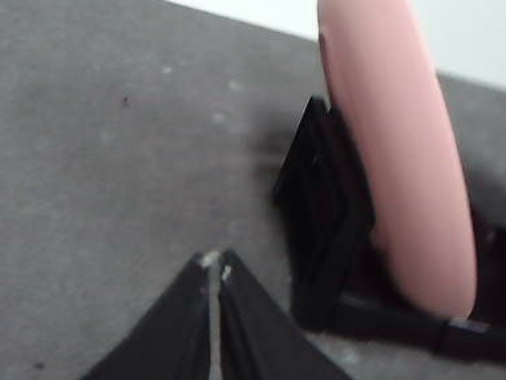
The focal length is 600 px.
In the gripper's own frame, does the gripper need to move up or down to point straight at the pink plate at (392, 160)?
Down.
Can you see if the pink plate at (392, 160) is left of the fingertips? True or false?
False.
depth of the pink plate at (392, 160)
Approx. 242 mm.
